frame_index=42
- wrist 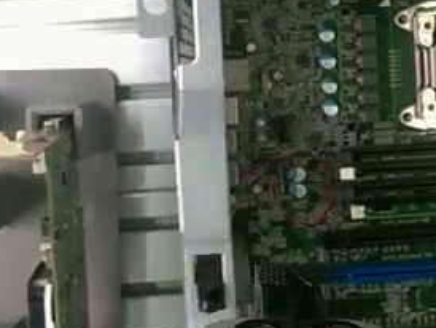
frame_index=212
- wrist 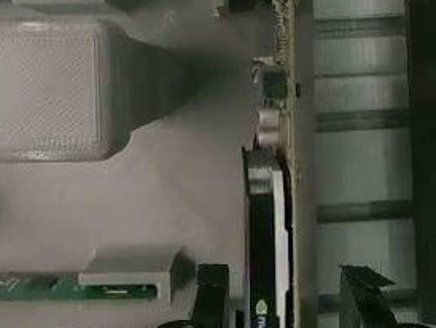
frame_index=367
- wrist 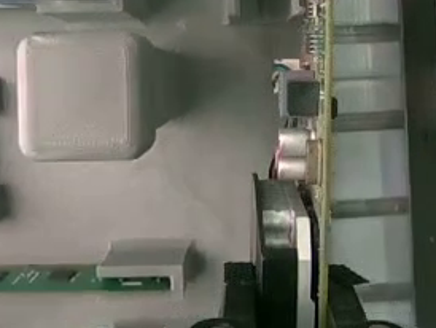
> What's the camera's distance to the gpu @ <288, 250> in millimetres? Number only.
136
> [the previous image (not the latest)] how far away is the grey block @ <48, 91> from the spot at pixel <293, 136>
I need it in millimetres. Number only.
82
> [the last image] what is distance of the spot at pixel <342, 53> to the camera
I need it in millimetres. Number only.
281
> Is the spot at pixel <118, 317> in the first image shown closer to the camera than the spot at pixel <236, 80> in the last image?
no
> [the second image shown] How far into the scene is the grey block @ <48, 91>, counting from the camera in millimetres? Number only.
126
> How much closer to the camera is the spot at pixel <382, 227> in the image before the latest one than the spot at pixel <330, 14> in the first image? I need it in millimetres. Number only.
72
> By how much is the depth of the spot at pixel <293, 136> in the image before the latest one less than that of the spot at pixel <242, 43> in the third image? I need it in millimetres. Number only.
93
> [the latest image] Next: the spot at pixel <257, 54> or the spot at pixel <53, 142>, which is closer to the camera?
spot at pixel <53, 142>
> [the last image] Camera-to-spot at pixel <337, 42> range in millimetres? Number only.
280
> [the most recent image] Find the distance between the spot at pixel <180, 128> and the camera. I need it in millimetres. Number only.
286
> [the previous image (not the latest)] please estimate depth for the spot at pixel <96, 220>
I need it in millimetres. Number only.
276
